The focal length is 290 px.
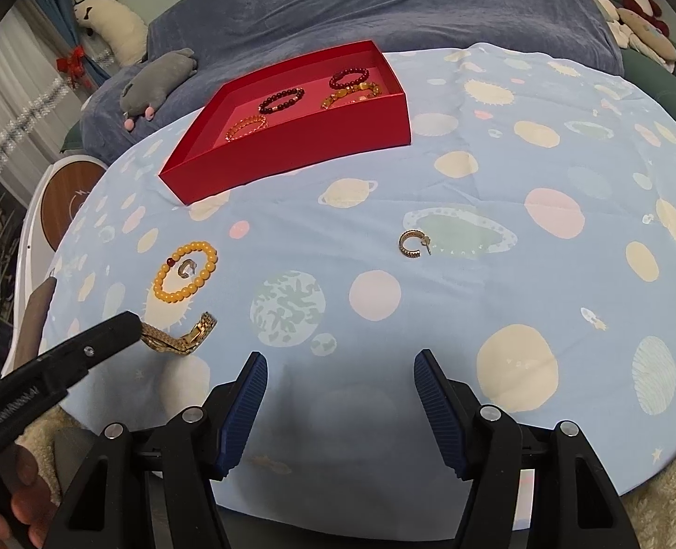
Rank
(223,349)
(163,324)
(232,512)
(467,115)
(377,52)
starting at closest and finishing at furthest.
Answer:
(232,512) < (223,349) < (163,324) < (467,115) < (377,52)

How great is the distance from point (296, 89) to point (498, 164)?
30.4 cm

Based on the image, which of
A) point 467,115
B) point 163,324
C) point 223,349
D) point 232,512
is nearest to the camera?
point 232,512

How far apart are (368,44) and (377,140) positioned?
9.34 inches

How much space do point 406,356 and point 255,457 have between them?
0.100 meters

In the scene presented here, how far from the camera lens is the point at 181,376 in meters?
0.170

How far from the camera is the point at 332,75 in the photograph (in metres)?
0.361

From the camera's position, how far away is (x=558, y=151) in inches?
7.17

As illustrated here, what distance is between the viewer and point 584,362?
106 millimetres

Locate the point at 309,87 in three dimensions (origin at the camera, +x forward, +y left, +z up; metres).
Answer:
(0.355, 0.041, 0.270)

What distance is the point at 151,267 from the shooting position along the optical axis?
0.791ft

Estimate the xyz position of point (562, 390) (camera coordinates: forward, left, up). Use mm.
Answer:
(104, -113, -57)

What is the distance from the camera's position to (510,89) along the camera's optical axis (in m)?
0.248

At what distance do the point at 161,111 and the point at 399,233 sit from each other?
1.183 m

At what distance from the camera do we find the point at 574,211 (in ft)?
0.494

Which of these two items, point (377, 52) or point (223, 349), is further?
point (377, 52)

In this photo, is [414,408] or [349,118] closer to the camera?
[414,408]

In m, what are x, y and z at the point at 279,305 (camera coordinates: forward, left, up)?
(0.177, 0.036, -0.019)

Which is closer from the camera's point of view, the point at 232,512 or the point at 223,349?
the point at 232,512

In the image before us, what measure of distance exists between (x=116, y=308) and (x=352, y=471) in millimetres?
267

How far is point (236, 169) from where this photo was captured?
9.54 inches

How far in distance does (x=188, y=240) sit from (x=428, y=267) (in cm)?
20.9

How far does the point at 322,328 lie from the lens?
16.1 centimetres
